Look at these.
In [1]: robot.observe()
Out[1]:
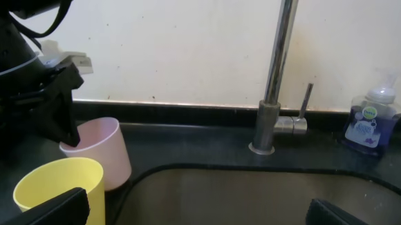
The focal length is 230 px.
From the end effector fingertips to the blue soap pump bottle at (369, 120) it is 44.6 centimeters.
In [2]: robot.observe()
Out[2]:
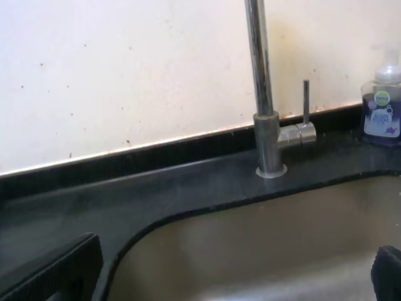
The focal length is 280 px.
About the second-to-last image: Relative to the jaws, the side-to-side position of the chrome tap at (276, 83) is 12.2 centimeters right.
